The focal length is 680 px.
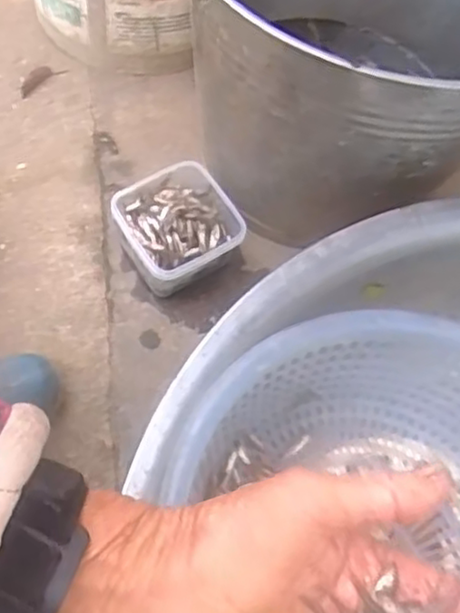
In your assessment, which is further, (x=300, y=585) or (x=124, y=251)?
(x=124, y=251)

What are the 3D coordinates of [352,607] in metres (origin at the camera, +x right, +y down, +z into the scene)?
(0.042, 0.107, 0.270)

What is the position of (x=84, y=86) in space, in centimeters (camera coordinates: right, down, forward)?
(-16.8, -25.5, 74.8)

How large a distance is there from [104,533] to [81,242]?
18.17 inches

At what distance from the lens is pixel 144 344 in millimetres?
638

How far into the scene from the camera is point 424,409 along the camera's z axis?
0.553 m

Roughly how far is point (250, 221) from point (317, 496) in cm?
45.0

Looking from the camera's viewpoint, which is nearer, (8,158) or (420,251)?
(420,251)

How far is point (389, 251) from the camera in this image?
21.06 inches

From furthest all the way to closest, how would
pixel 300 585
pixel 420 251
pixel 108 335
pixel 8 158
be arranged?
pixel 8 158 → pixel 108 335 → pixel 420 251 → pixel 300 585

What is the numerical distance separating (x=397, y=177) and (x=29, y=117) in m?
0.419

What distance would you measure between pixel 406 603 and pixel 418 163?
353mm

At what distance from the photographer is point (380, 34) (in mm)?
727

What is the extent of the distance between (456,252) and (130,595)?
401mm

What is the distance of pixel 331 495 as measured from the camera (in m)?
0.259

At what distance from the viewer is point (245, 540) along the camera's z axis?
0.247 meters

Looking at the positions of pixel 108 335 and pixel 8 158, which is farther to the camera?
pixel 8 158

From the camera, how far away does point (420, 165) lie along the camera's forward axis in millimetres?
544

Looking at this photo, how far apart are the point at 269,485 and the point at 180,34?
58.5 centimetres

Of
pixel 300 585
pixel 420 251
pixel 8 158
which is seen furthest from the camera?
pixel 8 158

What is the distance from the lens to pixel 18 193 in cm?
70.1

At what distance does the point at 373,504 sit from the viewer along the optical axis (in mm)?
263

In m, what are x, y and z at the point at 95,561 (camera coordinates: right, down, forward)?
(-0.048, 0.087, 0.240)
